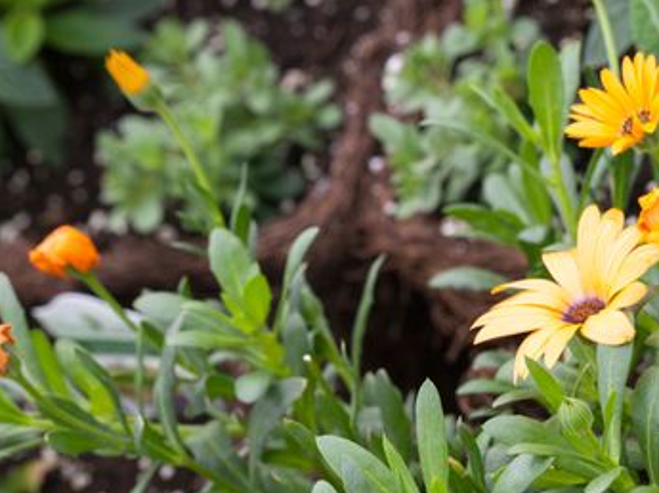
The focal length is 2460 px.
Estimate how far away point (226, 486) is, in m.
0.921
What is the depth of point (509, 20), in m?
1.180
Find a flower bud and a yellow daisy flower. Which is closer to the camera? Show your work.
Flower bud: at (65, 253), depth ~ 90.1 cm
Yellow daisy flower: at (575, 293), depth ~ 78.2 cm
Compare the depths: 78.2 < 90.1
Closer to the camera: yellow daisy flower
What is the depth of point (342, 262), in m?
1.167
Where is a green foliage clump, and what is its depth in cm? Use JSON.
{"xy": [214, 127], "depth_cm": 126.0}
